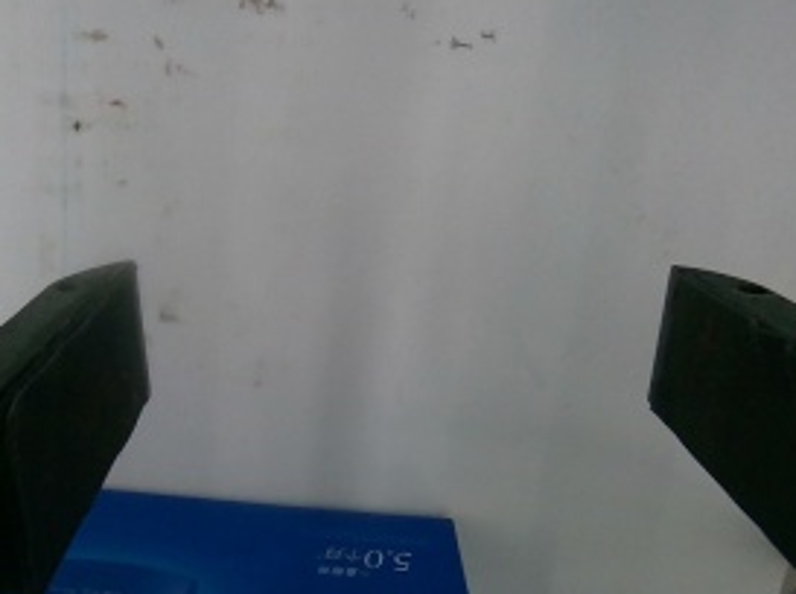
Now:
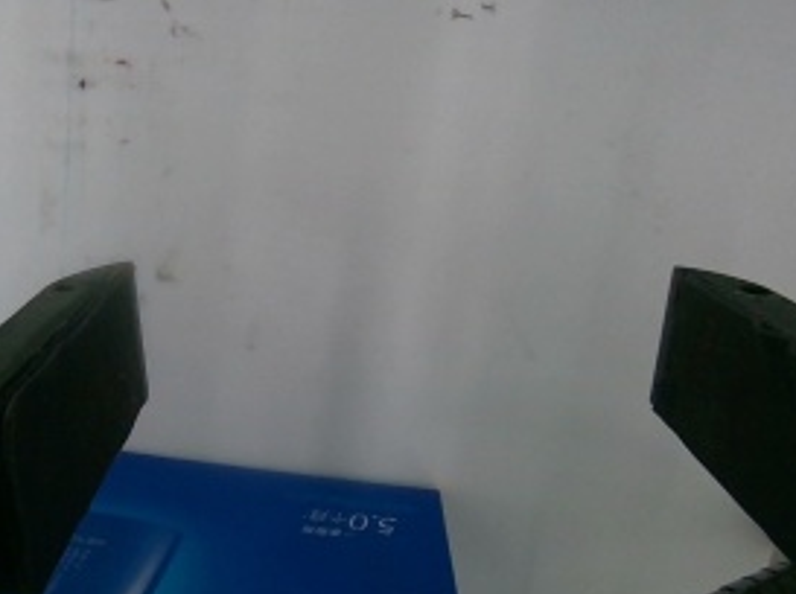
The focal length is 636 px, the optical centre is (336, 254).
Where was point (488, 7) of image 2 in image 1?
[488, 35]
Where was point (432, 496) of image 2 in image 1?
[446, 525]
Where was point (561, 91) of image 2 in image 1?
[564, 118]
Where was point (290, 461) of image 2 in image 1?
[301, 495]
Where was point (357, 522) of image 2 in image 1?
[371, 559]
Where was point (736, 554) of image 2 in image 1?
[750, 574]
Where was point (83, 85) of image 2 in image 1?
[77, 128]
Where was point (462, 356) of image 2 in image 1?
[471, 386]
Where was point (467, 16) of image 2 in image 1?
[467, 45]
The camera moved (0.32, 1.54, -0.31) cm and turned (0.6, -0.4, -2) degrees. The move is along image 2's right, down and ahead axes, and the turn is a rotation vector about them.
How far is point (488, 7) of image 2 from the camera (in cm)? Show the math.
Match in image 1: (488, 35)
Lens distortion: small
Corrected for the turn = (488, 35) rotated by (-0.6, 0.4, 2) degrees = (500, 48)
Parallax in y = 48 - 7 = 41 px
Pixels from centre = 48 - 254 = -206 px
Depth = (focal length · move down - pixels from centre · move ahead) / parallax = (636 · 1.54 - (-206) · (-0.31)) / 41 = (979.44 - 63.86) / 41 = 915.58 / 41 = 22.3 cm
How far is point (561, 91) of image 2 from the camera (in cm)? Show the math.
Match in image 1: (564, 118)
Lens distortion: small
Corrected for the turn = (564, 118) rotated by (-0.6, 0.4, 2) degrees = (573, 133)
Parallax in y = 133 - 91 = 42 px
Pixels from centre = 133 - 254 = -121 px
Depth = (focal length · move down - pixels from centre · move ahead) / parallax = (636 · 1.54 - (-121) · (-0.31)) / 42 = (979.44 - 37.51) / 42 = 941.93 / 42 = 22.4 cm
